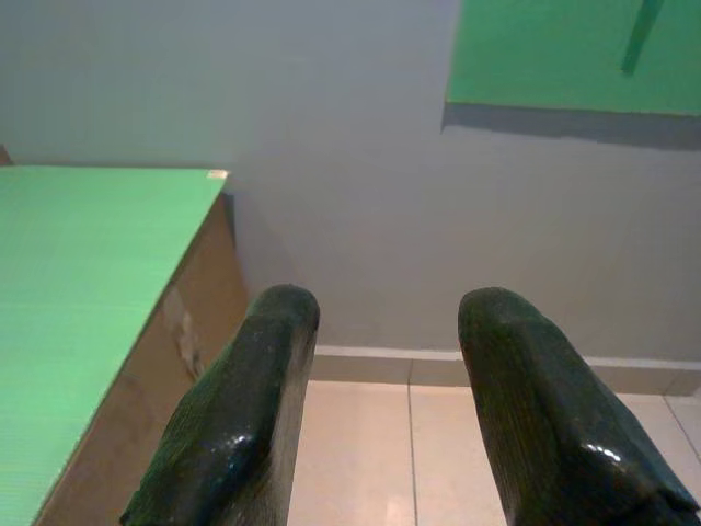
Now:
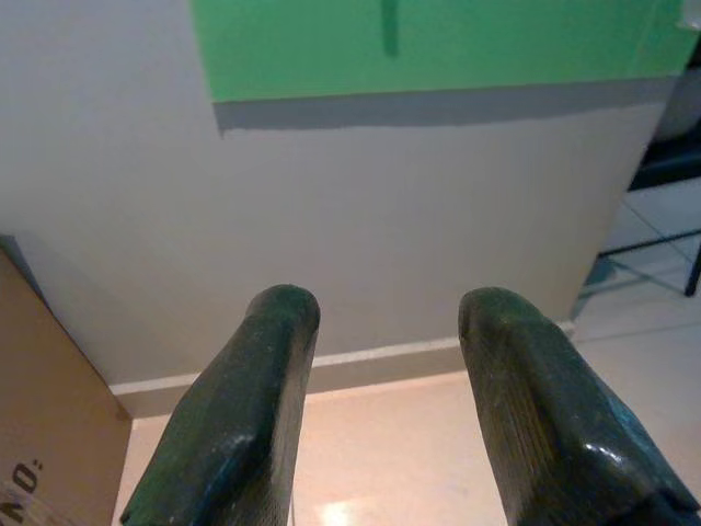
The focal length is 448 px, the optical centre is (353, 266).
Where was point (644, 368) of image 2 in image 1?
out of view
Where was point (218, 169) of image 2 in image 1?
[427, 162]
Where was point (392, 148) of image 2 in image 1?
[594, 164]
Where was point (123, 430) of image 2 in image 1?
hidden
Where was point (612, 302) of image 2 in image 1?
out of view
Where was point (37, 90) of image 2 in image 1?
[302, 73]
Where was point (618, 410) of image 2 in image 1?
on the gripper
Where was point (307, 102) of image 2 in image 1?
[531, 111]
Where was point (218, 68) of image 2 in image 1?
[464, 71]
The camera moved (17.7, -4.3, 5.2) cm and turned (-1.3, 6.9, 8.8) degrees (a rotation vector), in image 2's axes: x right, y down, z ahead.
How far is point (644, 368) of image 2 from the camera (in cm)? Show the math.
Same point in image 1: out of view, so can't triangulate
Depth by eye ≈ 90.3 cm
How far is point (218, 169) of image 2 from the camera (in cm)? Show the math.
Same point in image 1: (427, 162)
Lens distortion: small
Corrected for the turn = (427, 162) rotated by (1.3, -6.9, -8.8) degrees = (355, 146)
Shift in x = 355 − 218 = 137 px
Pixels from centre = 355 − 353 = 2 px
Depth = (focal length × move right − pixels from centre × move ahead) ÷ shift = (448 × 17.7 − 2 × 5.2) ÷ 137 = (7929.6 − 10.4) ÷ 137 = 7919.2 ÷ 137 = 57.8 cm
